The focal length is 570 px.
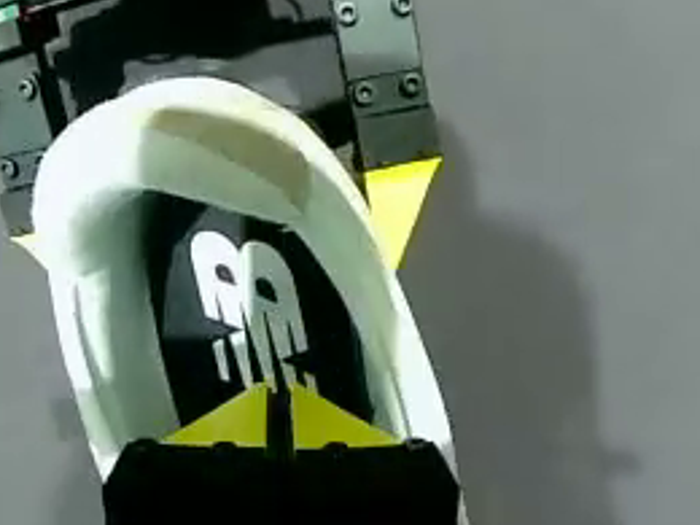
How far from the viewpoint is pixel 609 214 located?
210 mm

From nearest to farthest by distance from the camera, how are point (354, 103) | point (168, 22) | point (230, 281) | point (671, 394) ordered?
1. point (354, 103)
2. point (230, 281)
3. point (168, 22)
4. point (671, 394)

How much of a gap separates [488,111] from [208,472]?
0.17 m

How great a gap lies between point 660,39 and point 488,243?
0.12 metres

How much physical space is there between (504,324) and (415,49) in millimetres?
115

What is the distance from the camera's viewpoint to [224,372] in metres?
0.17

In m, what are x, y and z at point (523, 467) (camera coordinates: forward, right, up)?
(0.213, 0.070, -0.084)

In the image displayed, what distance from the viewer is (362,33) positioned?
0.13 m

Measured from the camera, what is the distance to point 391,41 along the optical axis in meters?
0.13

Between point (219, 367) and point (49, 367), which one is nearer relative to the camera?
point (219, 367)

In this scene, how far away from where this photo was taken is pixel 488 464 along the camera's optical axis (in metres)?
0.21

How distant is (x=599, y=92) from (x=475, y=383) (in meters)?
0.12

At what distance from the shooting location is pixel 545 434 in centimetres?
21.3

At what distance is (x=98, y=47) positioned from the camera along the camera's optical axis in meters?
0.19

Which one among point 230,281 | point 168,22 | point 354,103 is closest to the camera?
point 354,103

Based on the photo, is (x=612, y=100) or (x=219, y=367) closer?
(x=219, y=367)

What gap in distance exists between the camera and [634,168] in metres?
0.21

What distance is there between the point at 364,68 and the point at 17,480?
0.695 ft

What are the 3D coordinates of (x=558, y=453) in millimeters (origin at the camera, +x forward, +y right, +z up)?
(214, 85, -80)

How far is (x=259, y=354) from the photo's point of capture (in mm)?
163

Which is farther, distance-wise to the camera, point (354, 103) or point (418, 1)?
point (418, 1)

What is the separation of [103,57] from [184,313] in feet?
0.35

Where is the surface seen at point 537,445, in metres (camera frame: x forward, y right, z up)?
(0.213, 0.075, -0.075)
